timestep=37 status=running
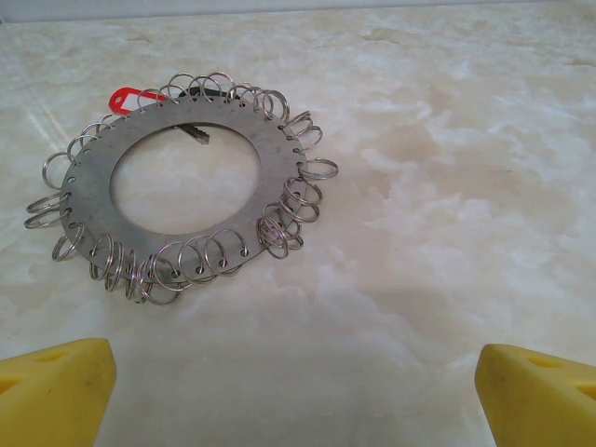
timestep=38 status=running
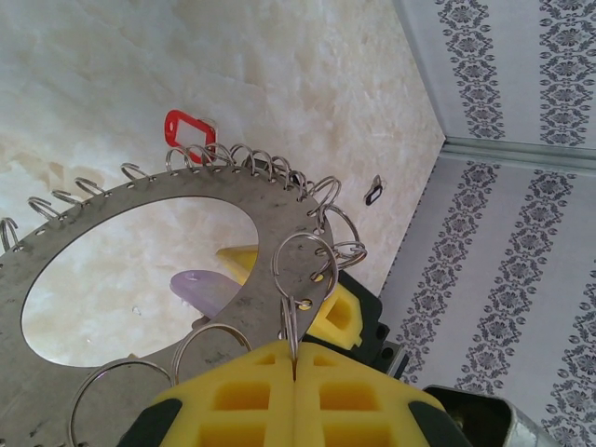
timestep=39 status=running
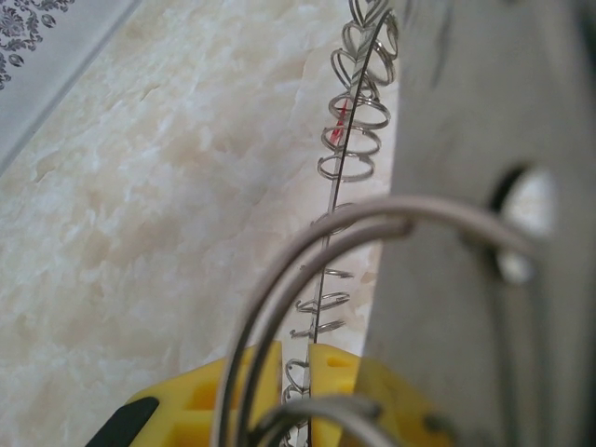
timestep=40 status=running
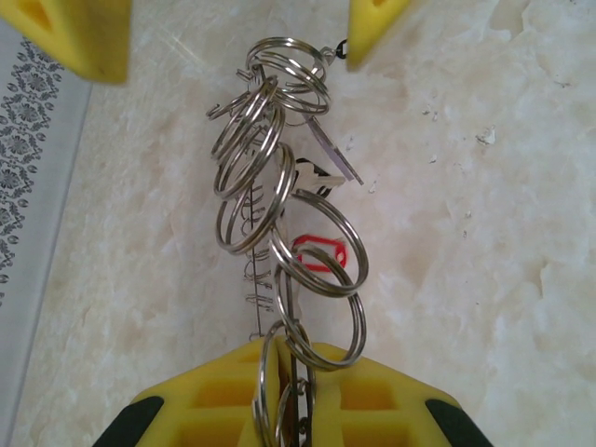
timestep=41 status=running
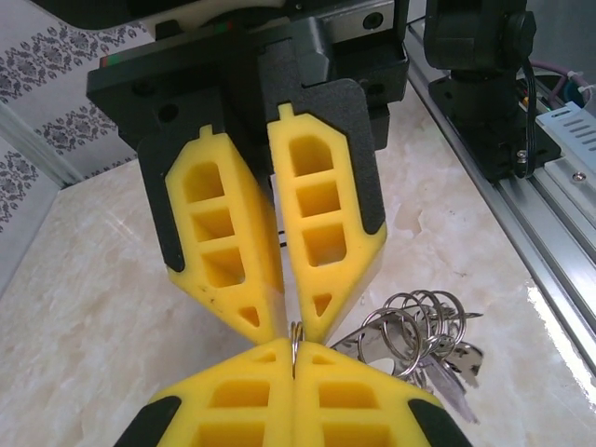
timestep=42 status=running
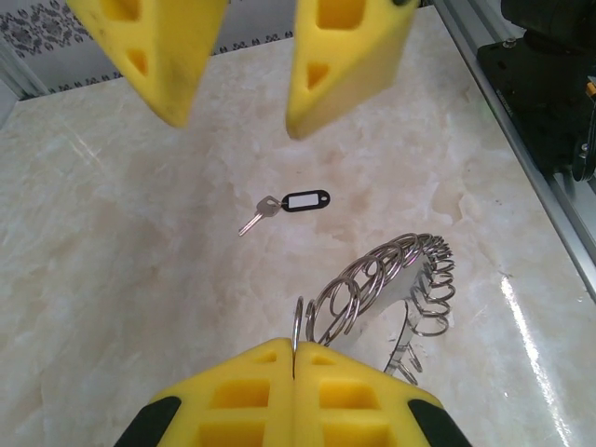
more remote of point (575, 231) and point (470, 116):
point (470, 116)
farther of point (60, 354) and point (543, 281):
point (60, 354)
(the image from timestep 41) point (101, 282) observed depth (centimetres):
51
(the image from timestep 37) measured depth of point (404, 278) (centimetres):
17
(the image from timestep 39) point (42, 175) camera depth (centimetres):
42
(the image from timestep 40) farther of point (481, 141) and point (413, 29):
point (413, 29)
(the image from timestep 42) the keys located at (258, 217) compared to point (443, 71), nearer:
keys located at (258, 217)
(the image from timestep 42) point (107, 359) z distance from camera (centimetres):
32
